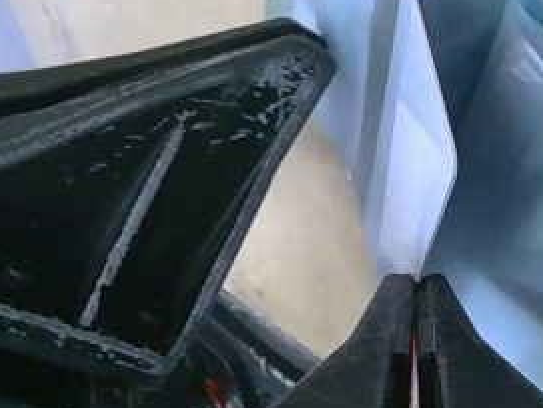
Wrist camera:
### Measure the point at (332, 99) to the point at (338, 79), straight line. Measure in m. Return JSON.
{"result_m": 0.011}

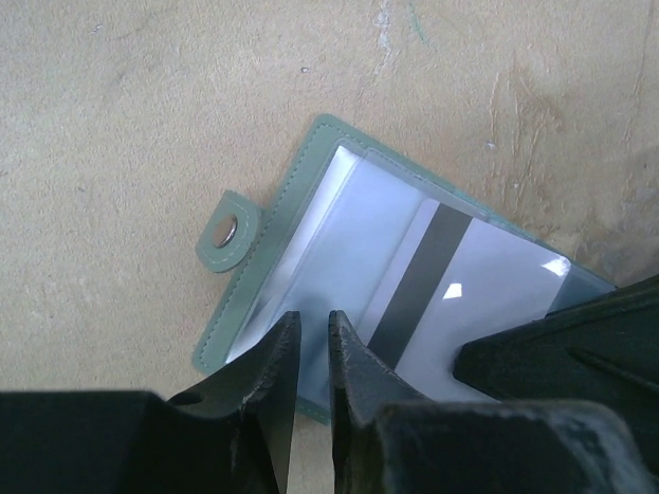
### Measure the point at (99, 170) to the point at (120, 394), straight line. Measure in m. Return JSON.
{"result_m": 0.132}

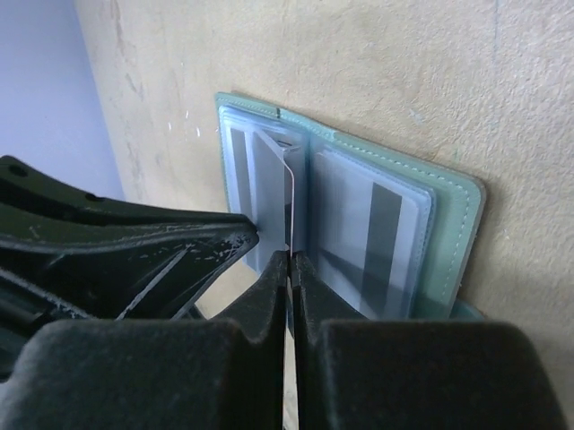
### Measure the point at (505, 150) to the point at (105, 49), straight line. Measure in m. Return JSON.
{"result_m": 0.523}

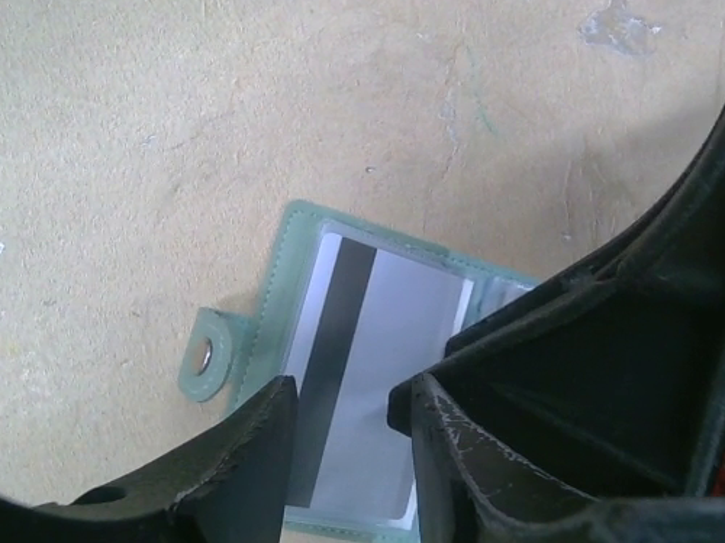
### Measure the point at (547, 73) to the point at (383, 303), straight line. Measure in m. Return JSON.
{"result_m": 0.110}

